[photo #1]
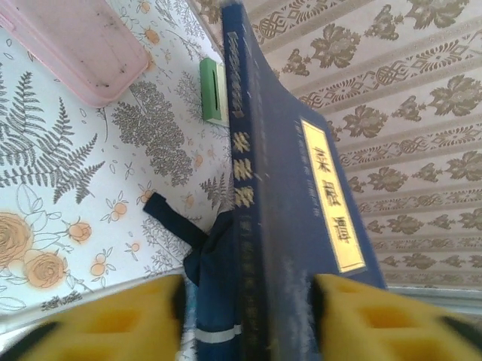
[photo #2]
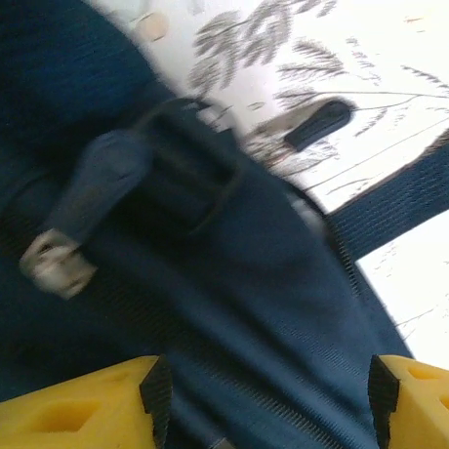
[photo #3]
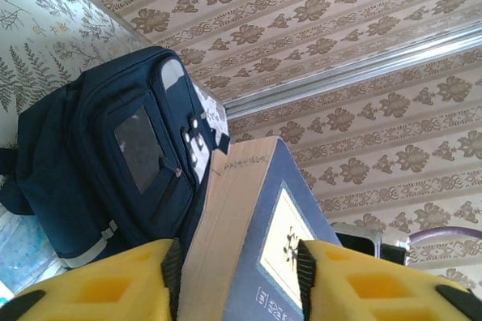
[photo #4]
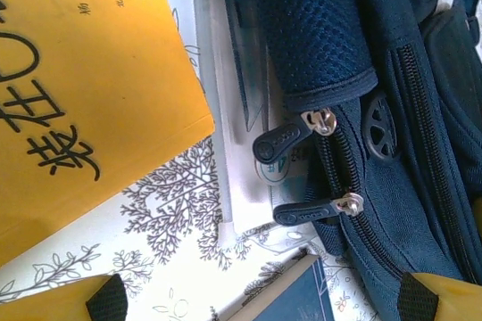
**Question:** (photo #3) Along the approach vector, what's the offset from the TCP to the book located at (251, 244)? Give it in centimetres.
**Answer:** 0.6 centimetres.

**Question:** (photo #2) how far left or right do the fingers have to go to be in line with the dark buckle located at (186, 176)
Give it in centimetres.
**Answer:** Left: 2.3 centimetres.

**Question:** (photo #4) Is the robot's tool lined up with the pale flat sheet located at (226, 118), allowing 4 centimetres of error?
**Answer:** Yes.

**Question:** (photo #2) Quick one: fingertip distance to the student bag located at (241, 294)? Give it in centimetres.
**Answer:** 2.7 centimetres.

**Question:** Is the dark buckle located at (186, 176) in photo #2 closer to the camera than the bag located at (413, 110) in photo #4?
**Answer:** Yes.

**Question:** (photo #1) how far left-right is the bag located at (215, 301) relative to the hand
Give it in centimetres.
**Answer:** Left: 3.3 centimetres.

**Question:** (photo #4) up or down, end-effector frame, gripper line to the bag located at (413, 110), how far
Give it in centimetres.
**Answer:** Up: 2.8 centimetres.

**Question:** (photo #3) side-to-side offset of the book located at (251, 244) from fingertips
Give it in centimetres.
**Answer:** Right: 0.4 centimetres.

